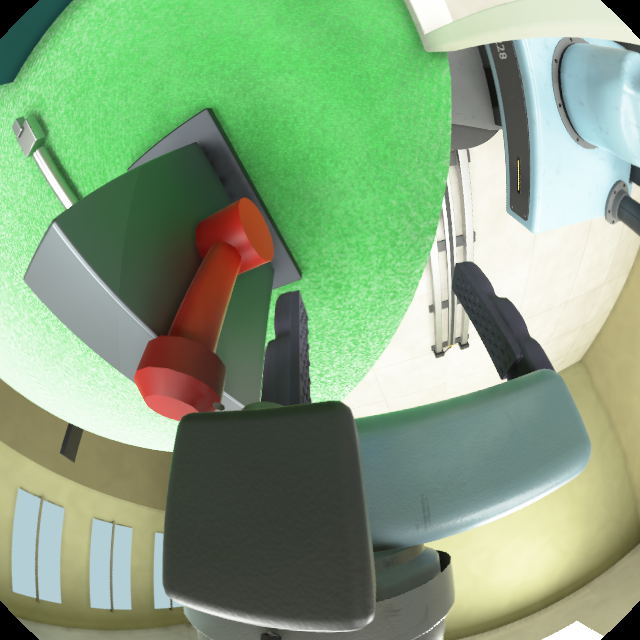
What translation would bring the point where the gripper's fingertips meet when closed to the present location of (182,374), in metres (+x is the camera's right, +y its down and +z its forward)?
(-0.032, 0.024, -0.054)

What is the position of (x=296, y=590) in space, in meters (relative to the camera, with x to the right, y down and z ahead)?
(-0.003, 0.033, 0.018)

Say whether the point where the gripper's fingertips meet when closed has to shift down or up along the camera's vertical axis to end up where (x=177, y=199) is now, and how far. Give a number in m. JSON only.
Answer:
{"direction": "up", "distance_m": 0.058}

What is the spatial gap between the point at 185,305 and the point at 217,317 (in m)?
0.014

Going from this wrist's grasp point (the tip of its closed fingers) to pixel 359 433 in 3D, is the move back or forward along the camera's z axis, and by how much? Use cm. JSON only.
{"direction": "back", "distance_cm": 6.6}

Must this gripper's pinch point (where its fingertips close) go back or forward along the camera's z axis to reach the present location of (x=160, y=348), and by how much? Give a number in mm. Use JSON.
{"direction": "back", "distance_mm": 51}

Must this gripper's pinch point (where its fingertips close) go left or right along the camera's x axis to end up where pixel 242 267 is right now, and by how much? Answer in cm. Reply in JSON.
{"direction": "left", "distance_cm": 3.7}

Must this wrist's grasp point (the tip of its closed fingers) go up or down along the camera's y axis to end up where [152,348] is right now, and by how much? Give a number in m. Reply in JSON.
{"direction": "down", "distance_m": 0.017}

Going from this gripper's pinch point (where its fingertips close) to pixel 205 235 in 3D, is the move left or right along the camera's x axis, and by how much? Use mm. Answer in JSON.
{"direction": "left", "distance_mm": 56}

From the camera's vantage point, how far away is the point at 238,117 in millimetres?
145

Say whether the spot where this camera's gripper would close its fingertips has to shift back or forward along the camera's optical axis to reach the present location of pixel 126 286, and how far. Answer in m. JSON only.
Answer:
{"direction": "back", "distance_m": 0.043}

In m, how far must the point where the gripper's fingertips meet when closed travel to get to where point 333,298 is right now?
0.167

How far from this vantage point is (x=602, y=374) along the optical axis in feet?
5.992

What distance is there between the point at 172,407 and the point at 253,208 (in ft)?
0.399

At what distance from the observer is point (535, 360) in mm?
64

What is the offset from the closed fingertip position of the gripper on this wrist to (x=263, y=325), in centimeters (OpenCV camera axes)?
(-3.4, 1.2, 6.4)

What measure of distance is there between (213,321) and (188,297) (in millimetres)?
16

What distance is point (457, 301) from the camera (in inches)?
53.77

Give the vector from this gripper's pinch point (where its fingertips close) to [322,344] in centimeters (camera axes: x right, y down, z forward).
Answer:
(1.0, 4.1, 22.1)

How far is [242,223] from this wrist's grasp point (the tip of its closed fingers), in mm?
53
